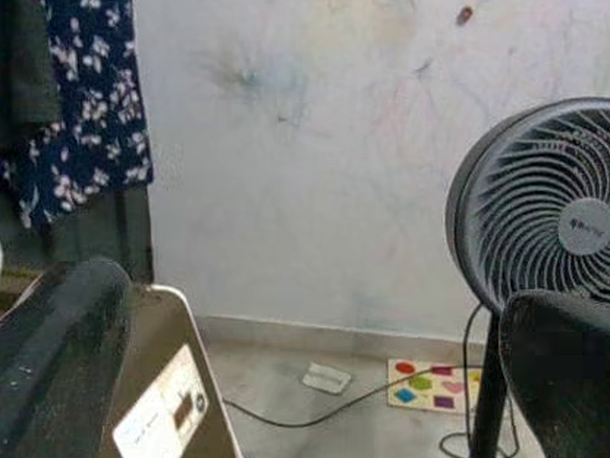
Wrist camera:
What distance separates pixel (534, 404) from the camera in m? 0.094 meters.
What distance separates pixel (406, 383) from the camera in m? 1.405 meters.
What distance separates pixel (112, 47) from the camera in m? 1.092 meters.
